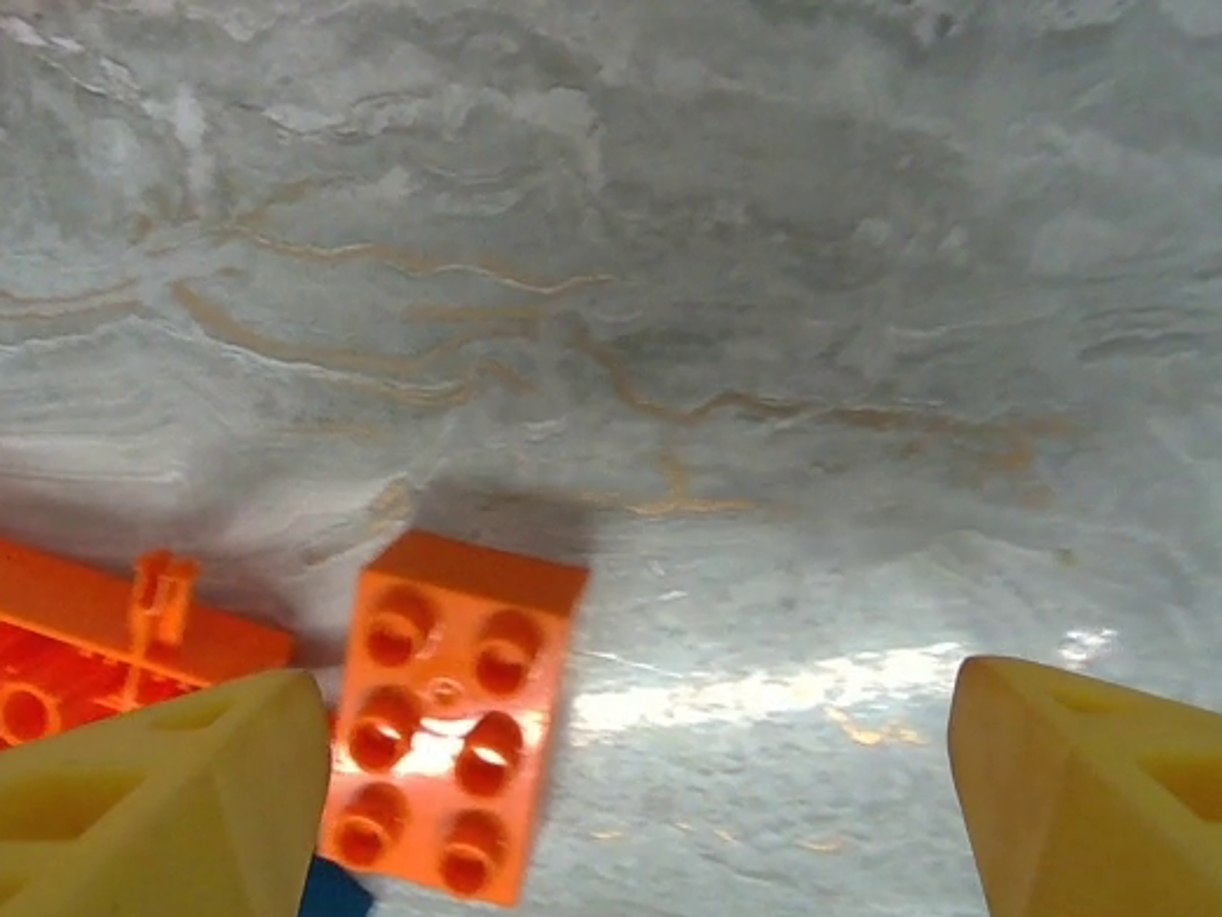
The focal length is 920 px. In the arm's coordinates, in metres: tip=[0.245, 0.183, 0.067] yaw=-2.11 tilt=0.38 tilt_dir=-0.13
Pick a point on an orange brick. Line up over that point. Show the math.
Orange brick: pixel (463, 622)
Spot straight below the gripper: (689, 558)
Gap right in the picture ~ -0.030 m
Gap up in the picture ~ -0.004 m
Picture right, in the arm's axes = (cos(yaw), sin(yaw)) = (cos(-2.11), sin(-2.11)) = (-0.513, -0.858)
Picture up, in the arm's axes = (-sin(yaw), cos(yaw)) = (0.858, -0.513)
Move = gap right * picture right + gap up * picture up = -0.030 * (-0.513, -0.858) + (-0.004) * (0.858, -0.513) = (0.012, 0.028) m
Target = tip + move = (0.245, 0.183) + (0.012, 0.028) = (0.257, 0.211) m
Length of the move = sqrt(0.012**2 + 0.028**2) = 0.030 m
Already lined up (within 0.02 m)? 0.030 >= 0.02, so no
